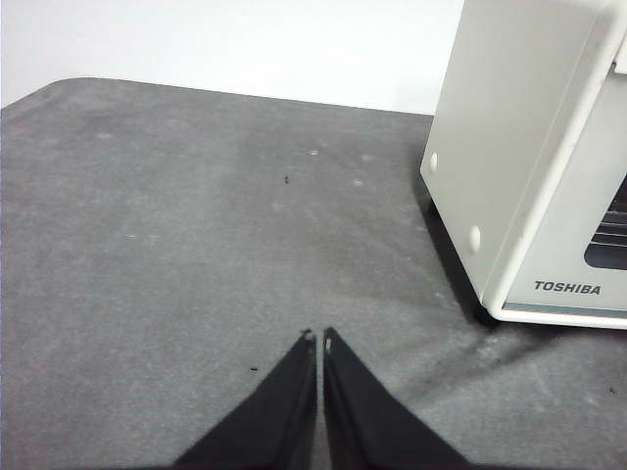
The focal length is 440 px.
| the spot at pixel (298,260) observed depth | 34.8 cm |
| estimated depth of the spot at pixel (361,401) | 8.1 cm |
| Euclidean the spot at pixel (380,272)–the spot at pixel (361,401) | 26.8 cm |
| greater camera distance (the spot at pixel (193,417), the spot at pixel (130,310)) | The spot at pixel (130,310) |
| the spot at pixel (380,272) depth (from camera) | 34.7 cm |
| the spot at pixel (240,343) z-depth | 27.2 cm |
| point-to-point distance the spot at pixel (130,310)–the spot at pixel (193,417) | 9.2 cm |
